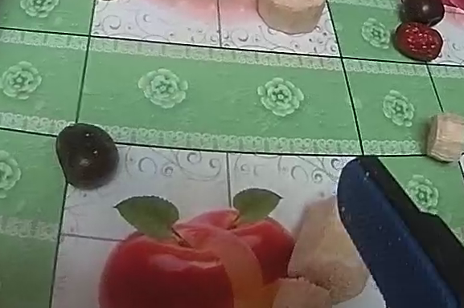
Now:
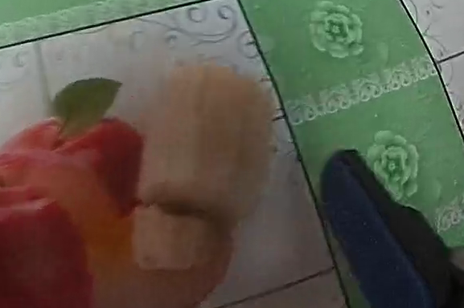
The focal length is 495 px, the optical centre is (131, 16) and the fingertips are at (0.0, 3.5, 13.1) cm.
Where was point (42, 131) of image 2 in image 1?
[223, 216]
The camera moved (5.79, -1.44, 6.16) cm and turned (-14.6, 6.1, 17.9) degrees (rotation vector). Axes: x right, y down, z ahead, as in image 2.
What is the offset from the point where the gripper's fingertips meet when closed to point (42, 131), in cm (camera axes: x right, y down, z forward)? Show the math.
Match in image 1: (223, 216)
Lens distortion: too large to triangulate
Depth by eye ~ 14.2 cm
Right of the camera = (x - centre x) * depth / focal length = (42 - 131) * 14.2 / 495 = -2.6 cm
Down from the camera = (y - centre y) * depth / focal length = (131 - 16) * 14.2 / 495 = 3.3 cm
Offset = (right, down, depth) - fingertips = (-2.6, 3.3, 14.2) - (0.0, 3.5, 13.1) = (-2.6, -0.2, 1.1) cm
Is that point where the fingertips would close? maybe
